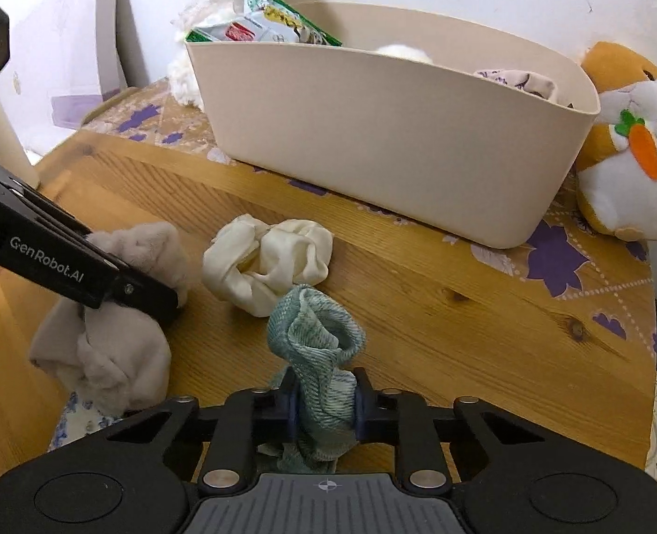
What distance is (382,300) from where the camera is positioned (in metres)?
0.20

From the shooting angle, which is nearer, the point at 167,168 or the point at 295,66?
the point at 295,66

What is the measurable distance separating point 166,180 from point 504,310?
29.1 centimetres

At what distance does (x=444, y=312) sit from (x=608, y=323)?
0.13m

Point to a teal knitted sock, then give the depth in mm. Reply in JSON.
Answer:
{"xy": [317, 342], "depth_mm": 114}

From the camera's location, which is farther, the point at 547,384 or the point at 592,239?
the point at 592,239

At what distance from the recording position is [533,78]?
0.22 m

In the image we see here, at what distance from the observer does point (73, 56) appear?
479 millimetres

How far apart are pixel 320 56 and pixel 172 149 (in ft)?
0.73

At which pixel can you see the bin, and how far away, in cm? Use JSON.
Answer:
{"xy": [399, 141], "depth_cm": 18.8}

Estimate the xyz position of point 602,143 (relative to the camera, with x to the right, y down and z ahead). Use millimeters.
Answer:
(206, -99, 192)

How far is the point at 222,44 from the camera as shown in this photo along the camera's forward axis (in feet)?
0.61

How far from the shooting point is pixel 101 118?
0.43 meters

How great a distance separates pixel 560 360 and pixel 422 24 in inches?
12.69

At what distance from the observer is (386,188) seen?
223mm

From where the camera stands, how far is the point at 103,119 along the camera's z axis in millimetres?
421

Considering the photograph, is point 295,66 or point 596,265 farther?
point 596,265

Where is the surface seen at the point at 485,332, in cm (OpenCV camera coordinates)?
(9.0, 3.6, 18.4)

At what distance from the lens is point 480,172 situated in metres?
0.18

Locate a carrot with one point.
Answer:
(645, 152)
